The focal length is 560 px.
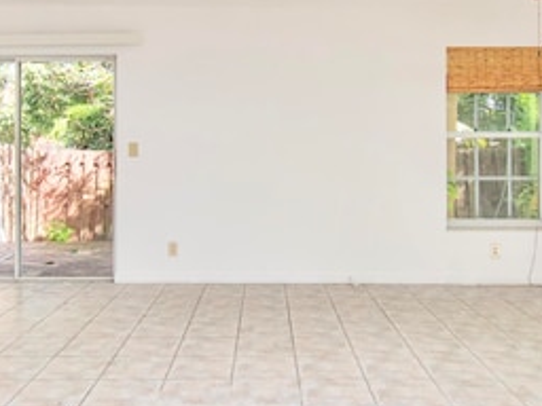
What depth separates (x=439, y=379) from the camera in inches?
115

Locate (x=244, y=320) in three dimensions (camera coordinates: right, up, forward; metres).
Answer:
(-0.18, -0.75, 3.84)

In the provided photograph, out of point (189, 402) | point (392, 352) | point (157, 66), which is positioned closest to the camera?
point (189, 402)

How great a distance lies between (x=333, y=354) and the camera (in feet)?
10.6

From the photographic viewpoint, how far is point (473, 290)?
4654 millimetres

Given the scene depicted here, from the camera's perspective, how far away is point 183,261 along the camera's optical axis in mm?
4810

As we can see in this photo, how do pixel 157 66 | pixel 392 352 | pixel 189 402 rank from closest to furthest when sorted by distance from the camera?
1. pixel 189 402
2. pixel 392 352
3. pixel 157 66

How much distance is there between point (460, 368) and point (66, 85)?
12.2 ft

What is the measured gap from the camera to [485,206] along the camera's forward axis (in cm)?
495

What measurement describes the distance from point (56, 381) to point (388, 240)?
9.55 ft

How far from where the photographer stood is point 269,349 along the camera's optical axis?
3294 millimetres

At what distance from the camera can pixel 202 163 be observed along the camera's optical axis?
4.73 meters

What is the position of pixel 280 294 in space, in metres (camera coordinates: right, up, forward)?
(0.06, -0.69, 4.48)

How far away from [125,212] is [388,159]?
225 cm

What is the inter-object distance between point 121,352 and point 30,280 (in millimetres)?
1987

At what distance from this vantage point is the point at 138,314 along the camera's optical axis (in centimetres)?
396

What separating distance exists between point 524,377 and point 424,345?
1.88 feet

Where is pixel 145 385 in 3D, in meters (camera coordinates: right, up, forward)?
(-0.61, -0.86, 2.79)

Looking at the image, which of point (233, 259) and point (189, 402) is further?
point (233, 259)

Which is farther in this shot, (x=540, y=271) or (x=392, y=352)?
(x=540, y=271)

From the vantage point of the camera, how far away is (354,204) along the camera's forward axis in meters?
4.79

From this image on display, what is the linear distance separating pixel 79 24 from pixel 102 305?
7.51 ft
